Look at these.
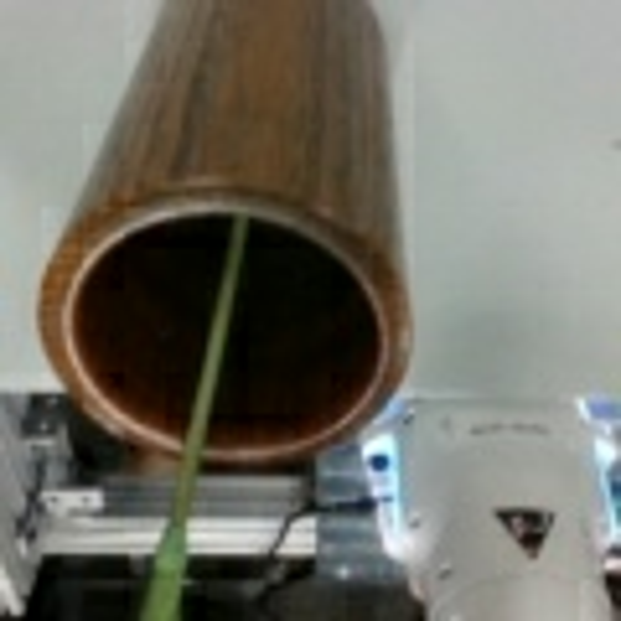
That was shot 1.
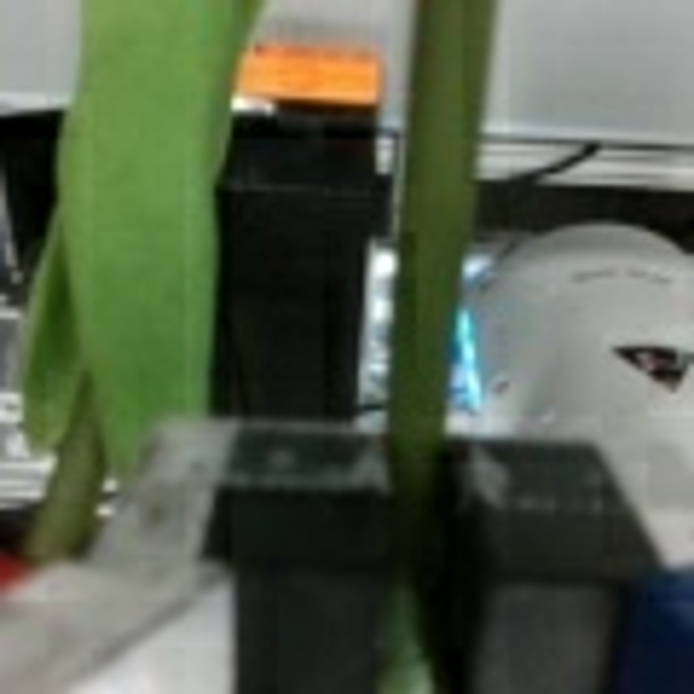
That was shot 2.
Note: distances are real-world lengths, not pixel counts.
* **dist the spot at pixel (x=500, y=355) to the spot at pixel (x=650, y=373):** 80 millimetres
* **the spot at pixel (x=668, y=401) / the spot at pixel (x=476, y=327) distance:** 128 millimetres
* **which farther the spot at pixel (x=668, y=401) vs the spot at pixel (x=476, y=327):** the spot at pixel (x=476, y=327)
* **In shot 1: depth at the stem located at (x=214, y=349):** 216 millimetres
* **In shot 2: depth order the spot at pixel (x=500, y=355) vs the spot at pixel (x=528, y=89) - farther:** the spot at pixel (x=500, y=355)
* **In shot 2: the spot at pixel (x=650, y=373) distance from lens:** 388 millimetres
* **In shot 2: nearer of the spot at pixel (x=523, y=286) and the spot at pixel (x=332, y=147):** the spot at pixel (x=332, y=147)
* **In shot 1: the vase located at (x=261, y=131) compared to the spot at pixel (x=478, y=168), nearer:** the vase located at (x=261, y=131)
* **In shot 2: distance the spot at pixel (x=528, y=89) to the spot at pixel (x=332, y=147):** 77 millimetres
